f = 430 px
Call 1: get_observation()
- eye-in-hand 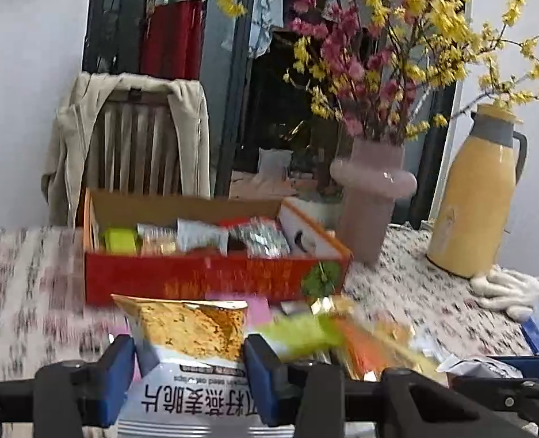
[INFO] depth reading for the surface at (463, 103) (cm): 273
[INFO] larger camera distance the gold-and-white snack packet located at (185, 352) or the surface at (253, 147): surface at (253, 147)
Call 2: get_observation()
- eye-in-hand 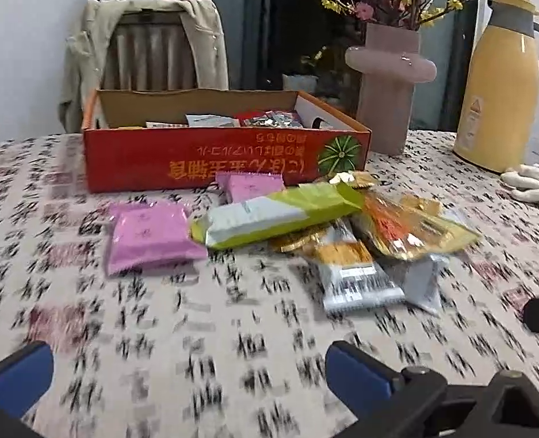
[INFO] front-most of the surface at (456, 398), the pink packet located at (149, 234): surface at (456, 398)
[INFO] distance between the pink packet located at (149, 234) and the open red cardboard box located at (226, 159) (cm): 16
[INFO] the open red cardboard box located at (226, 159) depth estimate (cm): 46
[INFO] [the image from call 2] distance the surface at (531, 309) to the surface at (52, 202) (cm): 47
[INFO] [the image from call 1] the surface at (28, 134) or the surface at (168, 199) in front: surface at (168, 199)
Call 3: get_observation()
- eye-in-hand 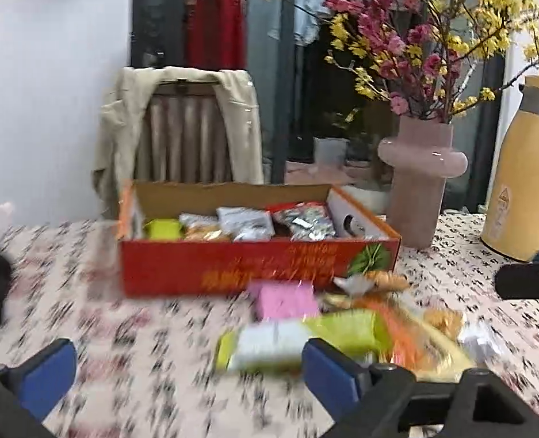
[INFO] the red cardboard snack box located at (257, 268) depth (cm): 47
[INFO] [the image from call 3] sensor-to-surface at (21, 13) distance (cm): 144
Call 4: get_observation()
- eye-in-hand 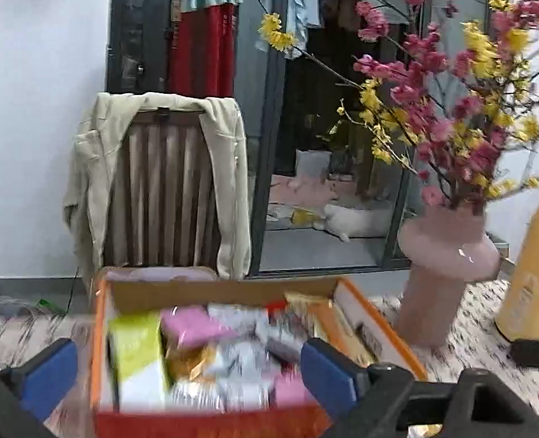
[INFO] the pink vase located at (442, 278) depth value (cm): 54
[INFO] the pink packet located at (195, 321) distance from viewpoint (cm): 49
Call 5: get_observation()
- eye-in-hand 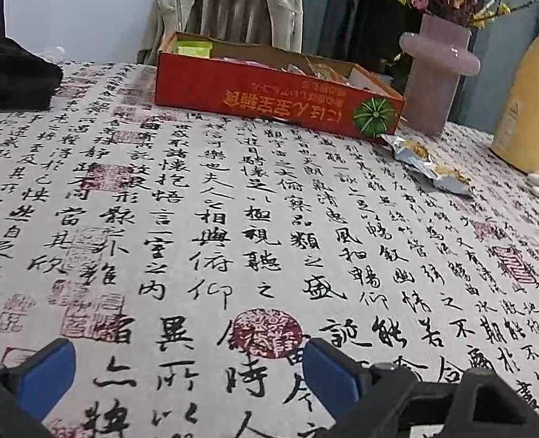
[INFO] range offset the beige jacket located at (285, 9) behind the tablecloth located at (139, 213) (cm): 104
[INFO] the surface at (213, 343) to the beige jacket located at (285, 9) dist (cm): 137
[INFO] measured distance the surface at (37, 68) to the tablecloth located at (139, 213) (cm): 33
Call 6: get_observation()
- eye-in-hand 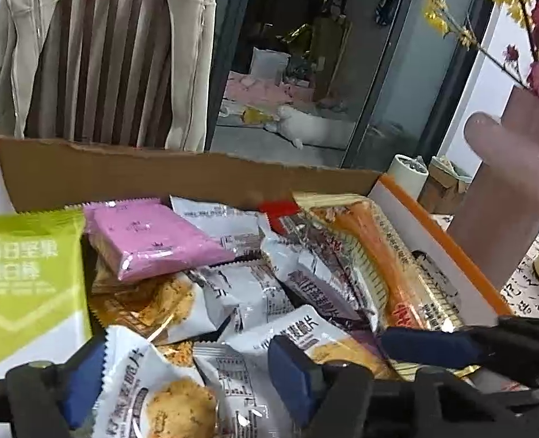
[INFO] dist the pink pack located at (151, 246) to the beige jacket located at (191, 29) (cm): 85
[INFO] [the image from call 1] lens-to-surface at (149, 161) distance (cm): 138
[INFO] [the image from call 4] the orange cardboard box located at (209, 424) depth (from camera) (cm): 33
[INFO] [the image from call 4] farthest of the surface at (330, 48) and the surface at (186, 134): surface at (330, 48)
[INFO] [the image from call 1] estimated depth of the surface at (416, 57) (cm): 65
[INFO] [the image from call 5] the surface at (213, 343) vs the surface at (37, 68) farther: surface at (37, 68)
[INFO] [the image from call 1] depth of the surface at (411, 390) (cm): 9
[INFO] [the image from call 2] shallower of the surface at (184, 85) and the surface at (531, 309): surface at (531, 309)
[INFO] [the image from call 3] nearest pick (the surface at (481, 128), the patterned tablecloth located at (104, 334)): patterned tablecloth located at (104, 334)
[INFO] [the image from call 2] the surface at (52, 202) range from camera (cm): 40
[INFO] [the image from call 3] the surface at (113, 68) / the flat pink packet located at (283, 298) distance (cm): 165
